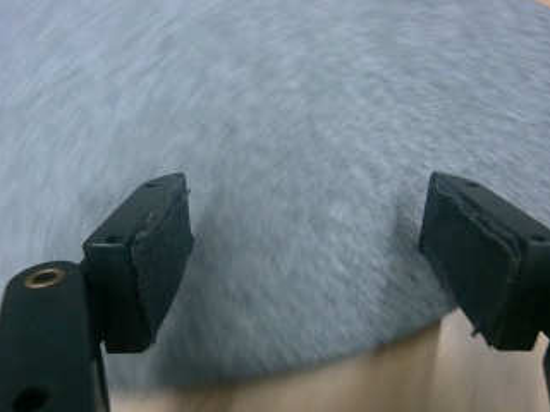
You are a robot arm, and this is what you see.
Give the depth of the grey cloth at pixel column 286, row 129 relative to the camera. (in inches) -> approximately 5.9 inches
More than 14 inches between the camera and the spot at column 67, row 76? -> nope
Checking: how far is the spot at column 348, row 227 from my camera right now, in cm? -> approximately 13.4 centimeters
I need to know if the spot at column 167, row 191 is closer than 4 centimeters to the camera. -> nope
